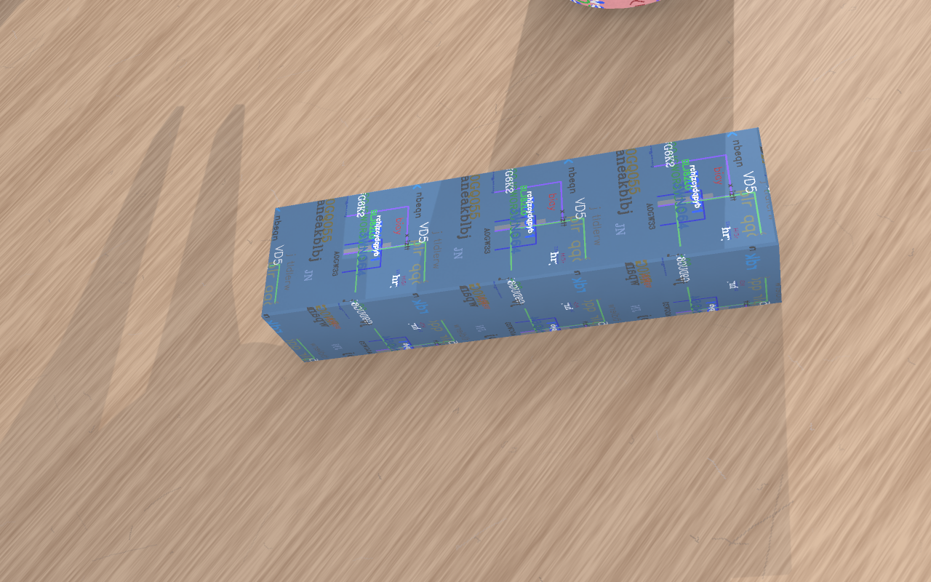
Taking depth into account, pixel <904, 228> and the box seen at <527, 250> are 13 cm apart.
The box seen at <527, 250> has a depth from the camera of 34 cm.
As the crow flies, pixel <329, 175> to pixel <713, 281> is 18 cm.
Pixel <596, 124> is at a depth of 41 cm.
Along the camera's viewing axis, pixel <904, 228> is 35 cm out.
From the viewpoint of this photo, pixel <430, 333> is 37 cm away.
